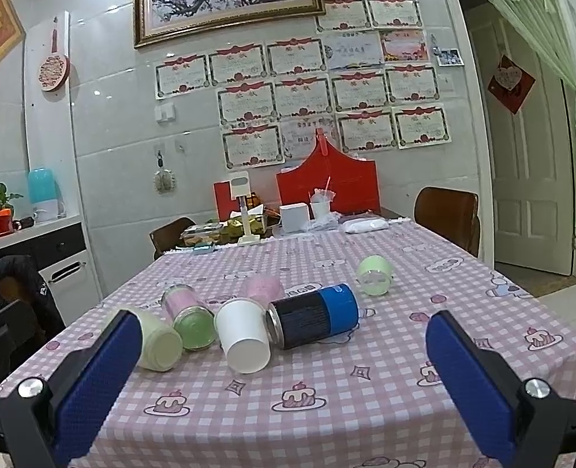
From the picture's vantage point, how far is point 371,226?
1.076m

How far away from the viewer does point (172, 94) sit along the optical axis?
1.578 metres

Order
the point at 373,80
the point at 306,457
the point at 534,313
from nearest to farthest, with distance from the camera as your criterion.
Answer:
1. the point at 306,457
2. the point at 534,313
3. the point at 373,80

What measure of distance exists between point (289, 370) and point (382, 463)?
16.0 cm

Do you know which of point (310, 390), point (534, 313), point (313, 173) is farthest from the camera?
point (313, 173)

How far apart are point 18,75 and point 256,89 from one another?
4.778 ft

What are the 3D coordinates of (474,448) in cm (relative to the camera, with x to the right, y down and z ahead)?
(18.8, 22.0, 27.8)

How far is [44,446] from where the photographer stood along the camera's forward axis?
0.050 metres

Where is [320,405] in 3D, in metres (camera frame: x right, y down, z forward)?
(0.033, 0.174, 0.331)

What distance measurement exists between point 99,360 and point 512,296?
21.80 inches

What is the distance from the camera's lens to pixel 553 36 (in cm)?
143.2

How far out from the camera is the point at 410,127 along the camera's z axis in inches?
62.49

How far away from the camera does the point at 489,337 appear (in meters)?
0.379

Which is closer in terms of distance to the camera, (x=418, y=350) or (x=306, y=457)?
(x=306, y=457)

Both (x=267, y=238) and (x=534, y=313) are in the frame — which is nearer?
(x=534, y=313)

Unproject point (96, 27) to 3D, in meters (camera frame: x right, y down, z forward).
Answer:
(-1.053, -1.112, 1.504)

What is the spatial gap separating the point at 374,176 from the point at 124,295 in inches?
41.97

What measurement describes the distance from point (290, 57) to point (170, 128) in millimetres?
672

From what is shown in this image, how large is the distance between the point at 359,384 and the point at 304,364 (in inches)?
3.21

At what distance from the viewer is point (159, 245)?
1.166 meters

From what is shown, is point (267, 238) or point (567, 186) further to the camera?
point (567, 186)

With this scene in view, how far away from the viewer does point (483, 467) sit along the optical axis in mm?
279

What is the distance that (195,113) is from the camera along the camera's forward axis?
1.595m
